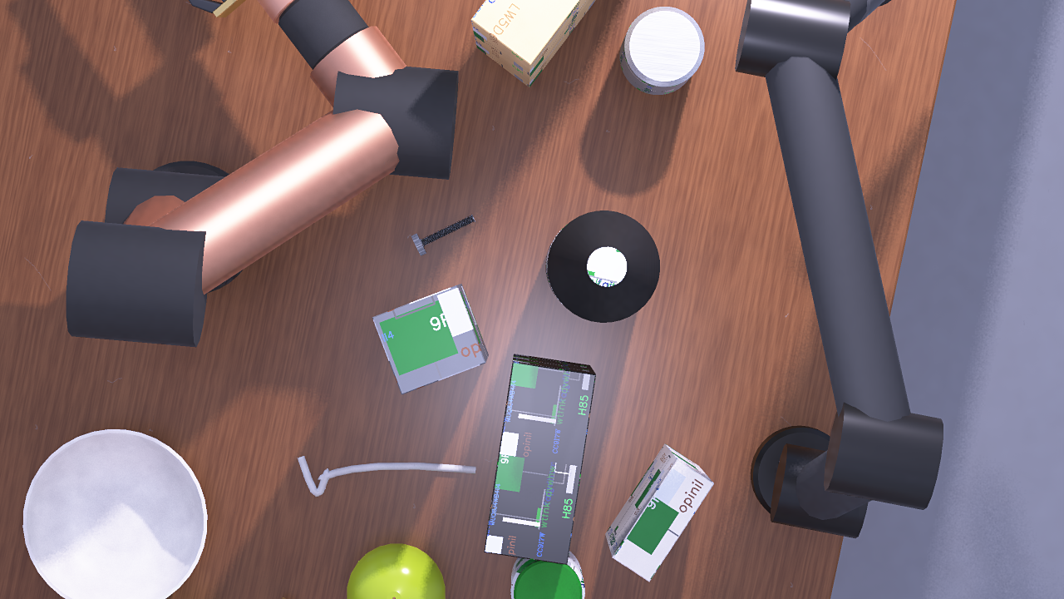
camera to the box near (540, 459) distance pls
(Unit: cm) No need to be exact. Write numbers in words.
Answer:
Two hundred twenty-two centimetres.
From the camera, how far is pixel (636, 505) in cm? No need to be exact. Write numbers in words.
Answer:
Two hundred thirty-two centimetres.
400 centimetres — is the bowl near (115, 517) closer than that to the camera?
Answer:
Yes.
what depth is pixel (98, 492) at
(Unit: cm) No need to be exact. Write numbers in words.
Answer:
Two hundred forty-three centimetres.
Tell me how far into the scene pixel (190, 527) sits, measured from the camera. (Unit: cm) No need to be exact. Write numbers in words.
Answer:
Two hundred forty-one centimetres.
